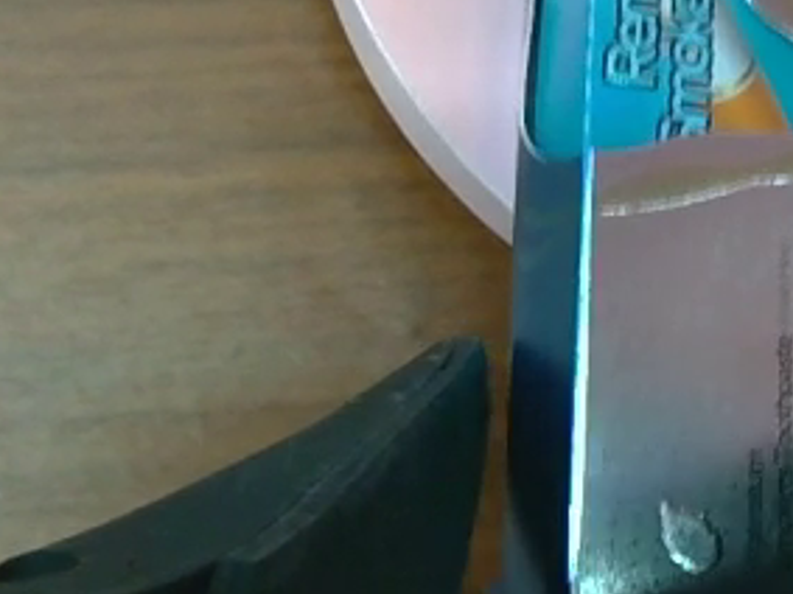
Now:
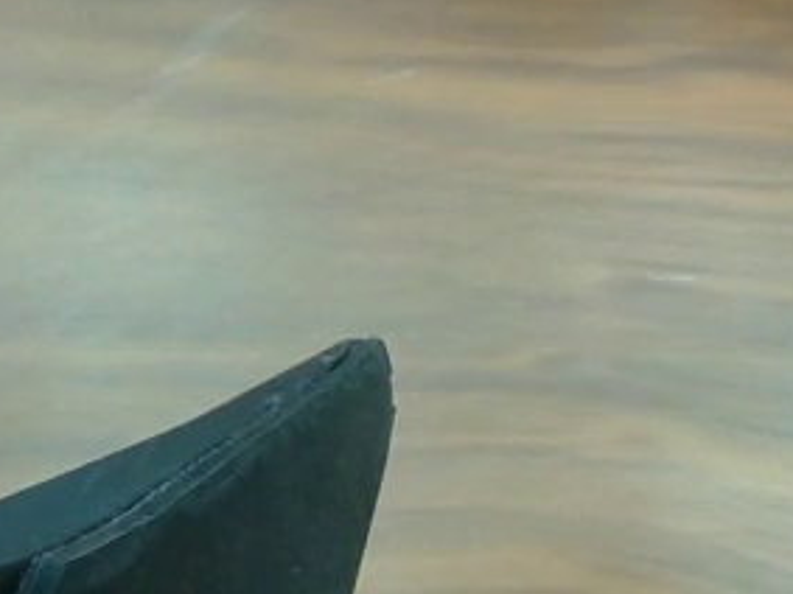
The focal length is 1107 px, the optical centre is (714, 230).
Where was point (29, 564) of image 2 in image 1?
on the gripper
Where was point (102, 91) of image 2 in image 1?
out of view
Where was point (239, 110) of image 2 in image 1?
out of view
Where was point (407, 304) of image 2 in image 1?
out of view
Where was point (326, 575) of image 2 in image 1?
on the gripper
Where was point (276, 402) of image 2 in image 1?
on the gripper
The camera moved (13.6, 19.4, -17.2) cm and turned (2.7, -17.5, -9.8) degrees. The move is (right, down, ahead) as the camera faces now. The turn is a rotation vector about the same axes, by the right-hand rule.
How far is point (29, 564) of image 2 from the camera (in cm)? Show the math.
Match in image 1: it moves with the camera, so can't triangulate
Depth ≈ 7.6 cm
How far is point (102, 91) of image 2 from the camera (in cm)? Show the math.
Match in image 1: out of view, so can't triangulate
Depth ≈ 32.9 cm
